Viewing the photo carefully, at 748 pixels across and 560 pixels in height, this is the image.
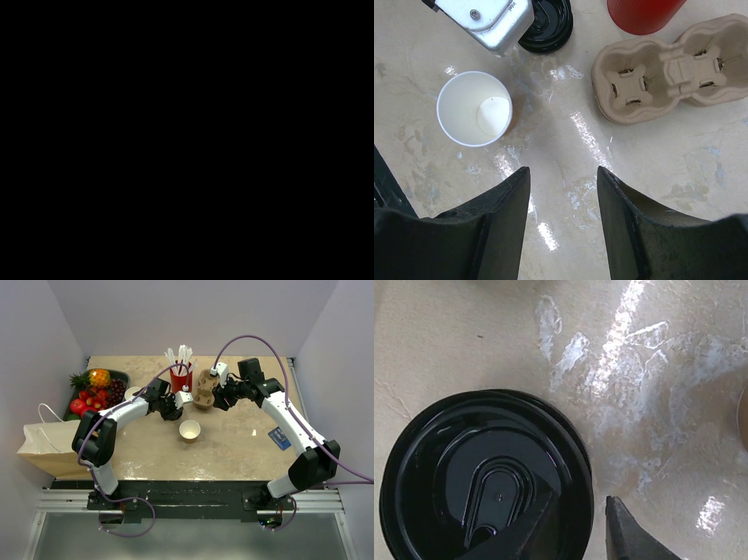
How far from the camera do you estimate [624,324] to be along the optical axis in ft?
0.63

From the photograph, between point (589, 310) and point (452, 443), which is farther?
point (589, 310)

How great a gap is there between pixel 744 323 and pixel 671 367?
42mm

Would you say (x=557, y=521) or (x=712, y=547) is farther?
(x=712, y=547)

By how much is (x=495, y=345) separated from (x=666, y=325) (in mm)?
90

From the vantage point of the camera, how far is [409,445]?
15.8cm

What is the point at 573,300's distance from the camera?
0.20 m

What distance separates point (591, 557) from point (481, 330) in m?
0.14

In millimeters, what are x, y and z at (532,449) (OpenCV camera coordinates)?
(-12, 13, 158)

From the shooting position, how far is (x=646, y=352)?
7.51 inches

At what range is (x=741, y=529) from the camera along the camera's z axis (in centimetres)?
18.7

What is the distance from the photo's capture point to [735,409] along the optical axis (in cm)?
18.4

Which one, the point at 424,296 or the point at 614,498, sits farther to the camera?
the point at 424,296

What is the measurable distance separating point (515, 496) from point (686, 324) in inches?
4.67

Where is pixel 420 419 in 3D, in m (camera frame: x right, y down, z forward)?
(-0.057, 0.000, 0.159)

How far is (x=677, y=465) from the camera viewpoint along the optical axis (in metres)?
0.19

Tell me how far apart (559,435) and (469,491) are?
49 mm

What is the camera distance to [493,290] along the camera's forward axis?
0.669ft

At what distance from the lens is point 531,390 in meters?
0.20

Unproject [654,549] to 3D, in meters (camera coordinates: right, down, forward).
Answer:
(0.023, 0.032, 0.088)

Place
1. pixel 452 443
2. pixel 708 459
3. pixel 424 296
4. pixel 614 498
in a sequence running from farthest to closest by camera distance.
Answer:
pixel 424 296 > pixel 708 459 > pixel 452 443 > pixel 614 498

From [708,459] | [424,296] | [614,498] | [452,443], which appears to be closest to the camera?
[614,498]

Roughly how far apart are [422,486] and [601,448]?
0.291 ft
